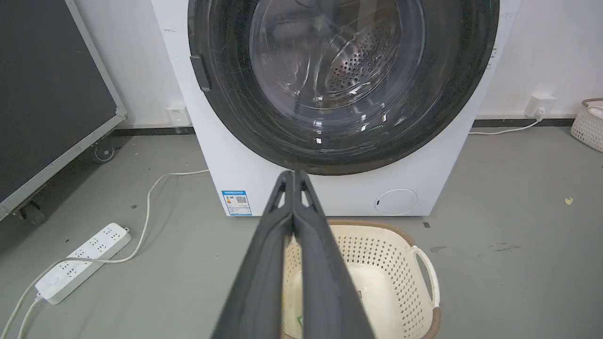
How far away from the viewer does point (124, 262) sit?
64.6 cm
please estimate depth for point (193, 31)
36.2 cm
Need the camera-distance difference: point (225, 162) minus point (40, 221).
-20.5 cm
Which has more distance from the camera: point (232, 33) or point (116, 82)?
point (116, 82)
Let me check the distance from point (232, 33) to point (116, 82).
97.3 cm
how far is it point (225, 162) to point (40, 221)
79.6 cm
